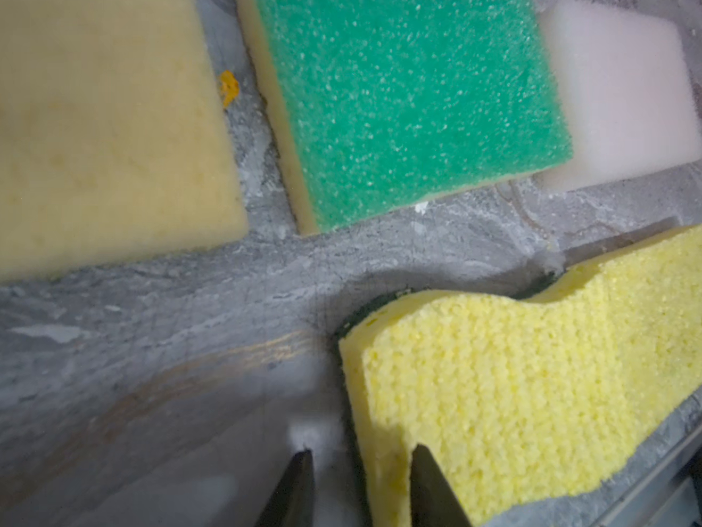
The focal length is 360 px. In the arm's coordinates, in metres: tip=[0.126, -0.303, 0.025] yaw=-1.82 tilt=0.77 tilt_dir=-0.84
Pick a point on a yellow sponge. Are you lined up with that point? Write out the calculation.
Yellow sponge: at (532, 388)
Spot straight below the gripper: (362, 462)
Error right in the image ≈ 0.057 m
Error up in the image ≈ 0.014 m
Image right, in the arm's axes = (cos(yaw), sin(yaw)) = (cos(-1.82), sin(-1.82)) = (-0.247, -0.969)
Image up, in the arm's axes = (-sin(yaw), cos(yaw)) = (0.969, -0.247)
Move = error right × image right + error up × image up = 0.057 × (-0.247, -0.969) + 0.014 × (0.969, -0.247) = (-0.001, -0.059) m
New position = tip + move = (0.126, -0.303) + (-0.001, -0.059) = (0.125, -0.362) m
Length of the move = √((-0.001)² + (-0.059)²) = 0.059 m
Lined up (within 0.02 m)? 0.059 ≥ 0.02, so no
